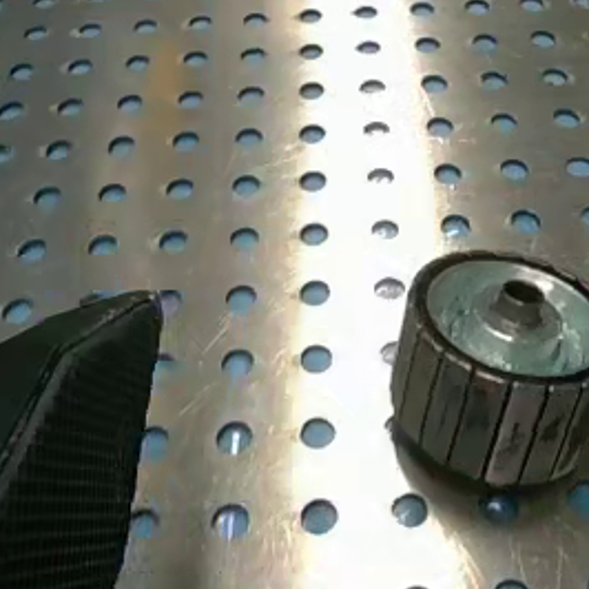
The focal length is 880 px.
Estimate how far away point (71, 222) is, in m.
0.188
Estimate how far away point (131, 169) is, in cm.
19.7
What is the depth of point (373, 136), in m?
0.204
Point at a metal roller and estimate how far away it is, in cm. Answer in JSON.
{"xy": [508, 348], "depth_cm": 13.3}
